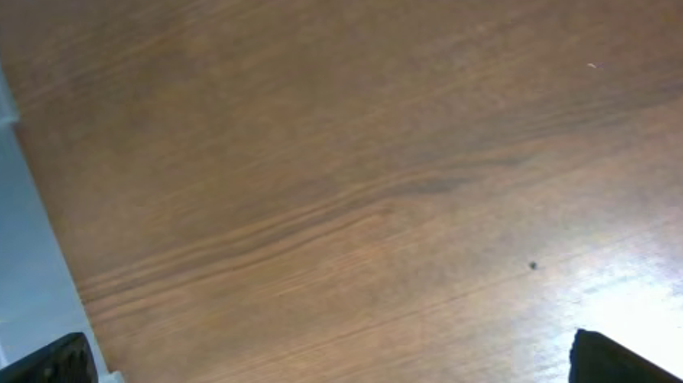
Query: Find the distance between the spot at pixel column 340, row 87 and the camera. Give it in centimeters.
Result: Roughly 33.3 cm from the viewpoint.
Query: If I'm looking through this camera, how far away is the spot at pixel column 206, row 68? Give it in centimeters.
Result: 33.7 cm or so.
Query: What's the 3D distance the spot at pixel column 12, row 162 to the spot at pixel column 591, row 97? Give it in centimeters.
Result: Around 42.3 cm, point to point.
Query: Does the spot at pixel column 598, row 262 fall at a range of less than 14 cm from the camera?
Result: Nope.
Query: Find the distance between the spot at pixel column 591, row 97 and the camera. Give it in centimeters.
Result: 32.5 cm from the camera.
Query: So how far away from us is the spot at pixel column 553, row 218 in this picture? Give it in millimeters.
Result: Looks like 330 mm.
